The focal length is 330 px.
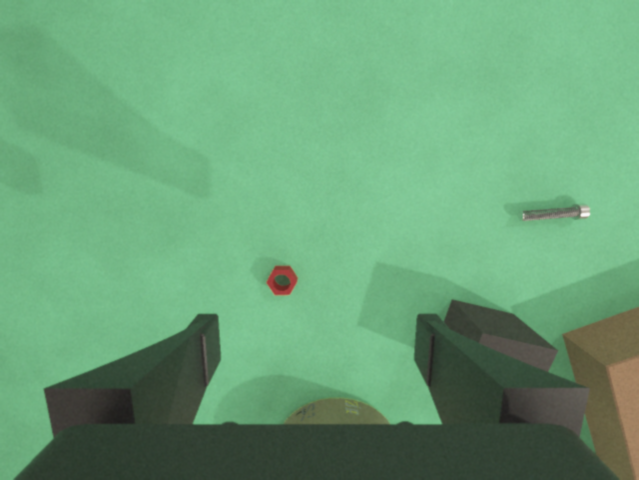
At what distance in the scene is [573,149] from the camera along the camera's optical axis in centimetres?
18.3

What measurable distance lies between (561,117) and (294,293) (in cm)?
18.1

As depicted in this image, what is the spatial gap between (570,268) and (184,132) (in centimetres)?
24.2

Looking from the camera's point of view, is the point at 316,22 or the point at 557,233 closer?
the point at 316,22

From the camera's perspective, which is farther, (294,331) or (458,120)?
(294,331)

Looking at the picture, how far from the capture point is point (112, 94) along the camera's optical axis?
0.179 metres

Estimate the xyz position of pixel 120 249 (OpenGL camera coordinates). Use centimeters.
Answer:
(-12.1, -0.6, -20.0)

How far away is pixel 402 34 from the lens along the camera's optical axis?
0.170 m

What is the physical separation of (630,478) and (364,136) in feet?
0.860

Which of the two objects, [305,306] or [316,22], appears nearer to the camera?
[316,22]

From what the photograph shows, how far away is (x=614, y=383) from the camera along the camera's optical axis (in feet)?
0.590

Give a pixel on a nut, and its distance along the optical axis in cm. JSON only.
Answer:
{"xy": [280, 288], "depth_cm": 20.0}

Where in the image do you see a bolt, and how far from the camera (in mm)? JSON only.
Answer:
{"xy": [556, 213], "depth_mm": 185}

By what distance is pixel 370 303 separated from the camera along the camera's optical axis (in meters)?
0.207

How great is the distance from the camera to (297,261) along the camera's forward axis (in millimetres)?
201

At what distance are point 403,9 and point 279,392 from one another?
9.40 inches

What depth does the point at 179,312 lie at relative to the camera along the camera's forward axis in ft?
0.689

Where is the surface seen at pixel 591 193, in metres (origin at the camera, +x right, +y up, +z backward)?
(0.157, 0.027, -0.189)

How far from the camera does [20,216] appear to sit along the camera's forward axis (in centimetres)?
19.6
